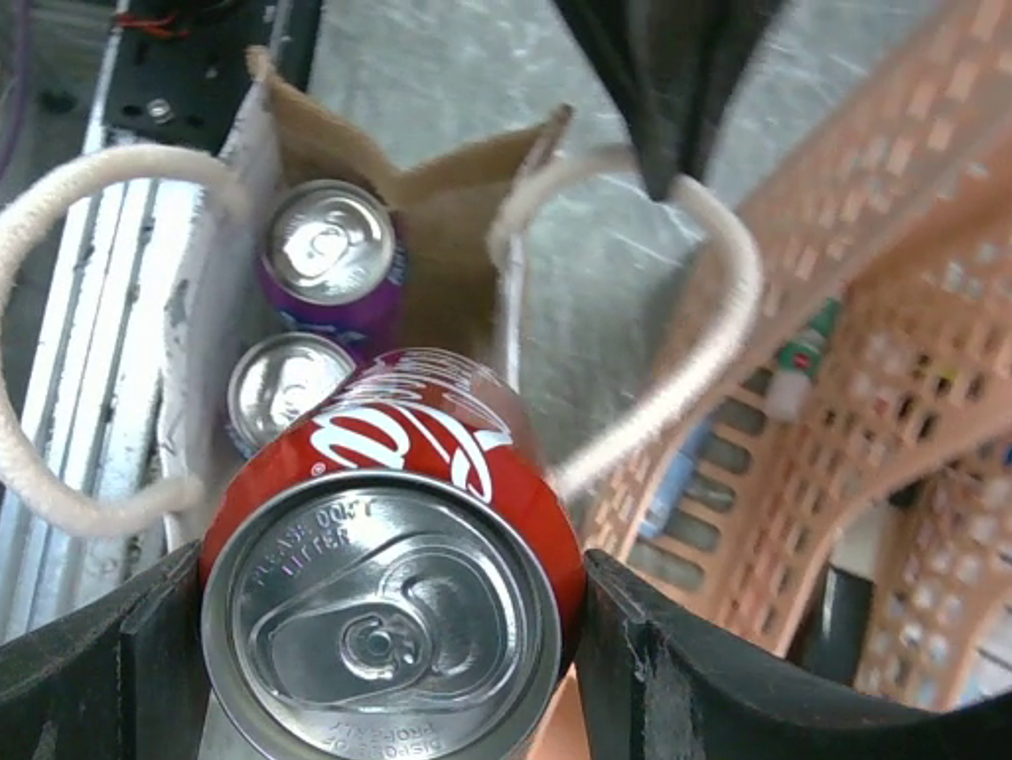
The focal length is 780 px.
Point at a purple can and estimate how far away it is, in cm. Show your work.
Pixel: (334, 257)
Endpoints: (324, 334), (343, 183)
Span in the image = √((343 - 324)² + (334 - 183)²) = 152 px
Real span ≈ 6.2 cm
Depth = focal length · real span / span in the image = 780 · 6.2 / 152 = 31.8 cm
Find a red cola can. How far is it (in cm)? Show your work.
Pixel: (391, 557)
Endpoints: (237, 723), (541, 474)
Span in the image = √((541 - 237)² + (723 - 474)²) = 393 px
Real span ≈ 6.0 cm
Depth = focal length · real span / span in the image = 780 · 6.0 / 393 = 11.9 cm
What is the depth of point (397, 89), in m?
0.450
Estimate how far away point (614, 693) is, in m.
0.115
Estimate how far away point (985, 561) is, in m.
0.353
